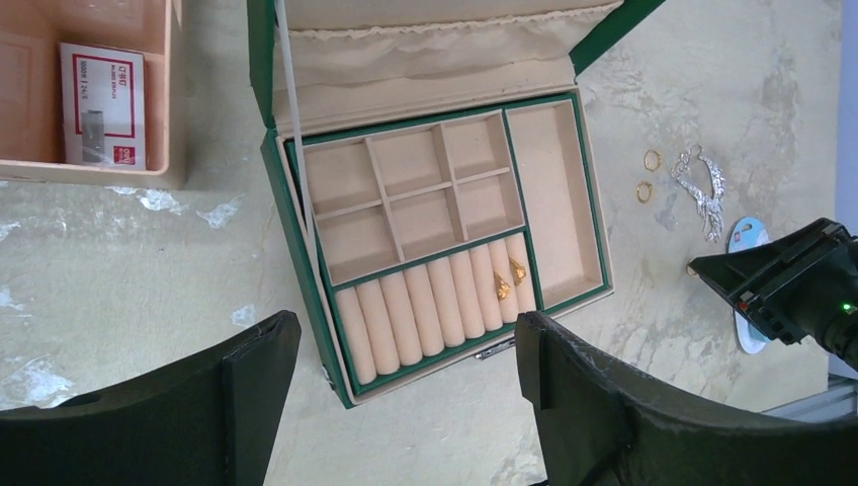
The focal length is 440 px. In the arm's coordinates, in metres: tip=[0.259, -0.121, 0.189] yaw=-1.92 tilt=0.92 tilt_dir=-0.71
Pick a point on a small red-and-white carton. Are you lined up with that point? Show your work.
Small red-and-white carton: pixel (102, 71)
Spot straight below the gripper: (336, 290)
Gap right in the image ~ -0.122 m
Gap up in the image ~ 0.122 m
Image right, in the arm's axes = (cos(yaw), sin(yaw)) = (cos(-1.92), sin(-1.92)) = (-0.342, -0.940)
Image up, in the arm's axes = (-sin(yaw), cos(yaw)) = (0.940, -0.342)
Move = gap right * image right + gap up * image up = -0.122 * (-0.342, -0.940) + 0.122 * (0.940, -0.342) = (0.156, 0.073) m
New position = tip + move = (0.259, -0.121) + (0.156, 0.073) = (0.415, -0.048) m
Length of the move = sqrt(0.156**2 + 0.073**2) = 0.172 m
Lined up (within 0.02 m)? 0.172 >= 0.02, so no
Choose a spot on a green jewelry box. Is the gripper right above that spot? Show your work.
Green jewelry box: pixel (442, 186)
Spot straight below the gripper: (336, 290)
Gap right in the image ~ 0.071 m
Gap up in the image ~ 0.066 m
Image right, in the arm's axes = (cos(yaw), sin(yaw)) = (cos(-1.92), sin(-1.92)) = (-0.342, -0.940)
Image up, in the arm's axes = (-sin(yaw), cos(yaw)) = (0.940, -0.342)
Move = gap right * image right + gap up * image up = 0.071 * (-0.342, -0.940) + 0.066 * (0.940, -0.342) = (0.038, -0.089) m
New position = tip + move = (0.259, -0.121) + (0.038, -0.089) = (0.297, -0.210) m
Length of the move = sqrt(0.038**2 + (-0.089)**2) = 0.097 m
Lined up (within 0.02 m)? 0.097 >= 0.02, so no
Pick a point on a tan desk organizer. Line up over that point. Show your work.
Tan desk organizer: pixel (130, 24)
Spot straight below the gripper: (336, 290)
Gap right in the image ~ -0.108 m
Gap up in the image ~ 0.144 m
Image right, in the arm's axes = (cos(yaw), sin(yaw)) = (cos(-1.92), sin(-1.92)) = (-0.342, -0.940)
Image up, in the arm's axes = (-sin(yaw), cos(yaw)) = (0.940, -0.342)
Move = gap right * image right + gap up * image up = -0.108 * (-0.342, -0.940) + 0.144 * (0.940, -0.342) = (0.172, 0.052) m
New position = tip + move = (0.259, -0.121) + (0.172, 0.052) = (0.431, -0.069) m
Length of the move = sqrt(0.172**2 + 0.052**2) = 0.180 m
Lined up before the move (within 0.02 m)? 0.180 >= 0.02, so no
